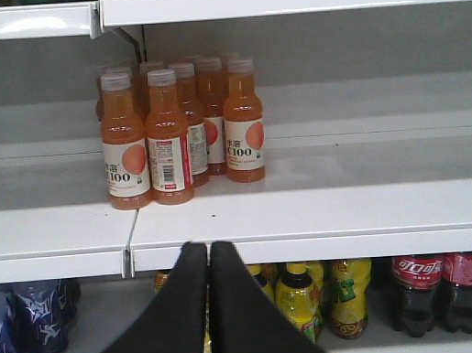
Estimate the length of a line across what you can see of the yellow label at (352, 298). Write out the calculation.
Real span ~ 5.5 cm
Edge pixels: (333, 298), (366, 298)
Span in pixels = 366 - 333 = 33 px
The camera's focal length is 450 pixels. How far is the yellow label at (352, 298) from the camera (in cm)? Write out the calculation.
Distance from the camera = focal length * real span / span in pixels = 450 * 5.5 / 33 = 75.0 cm
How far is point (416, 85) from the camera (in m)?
0.855
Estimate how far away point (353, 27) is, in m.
0.819
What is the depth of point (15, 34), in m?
0.472
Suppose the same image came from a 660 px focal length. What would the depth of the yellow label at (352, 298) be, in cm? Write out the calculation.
Distance from the camera = focal length * real span / span in pixels = 660 * 5.5 / 33 = 110.0 cm
